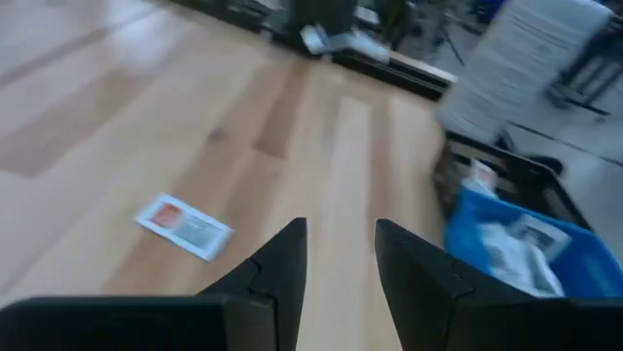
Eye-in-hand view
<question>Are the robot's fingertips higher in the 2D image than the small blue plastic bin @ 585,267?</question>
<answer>yes</answer>
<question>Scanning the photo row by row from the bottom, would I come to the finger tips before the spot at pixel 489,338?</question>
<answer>no</answer>
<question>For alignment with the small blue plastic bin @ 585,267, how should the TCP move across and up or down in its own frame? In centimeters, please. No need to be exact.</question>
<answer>25 to the right, then 13 down</answer>
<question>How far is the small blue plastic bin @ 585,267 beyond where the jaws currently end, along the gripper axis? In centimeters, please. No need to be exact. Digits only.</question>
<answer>16</answer>
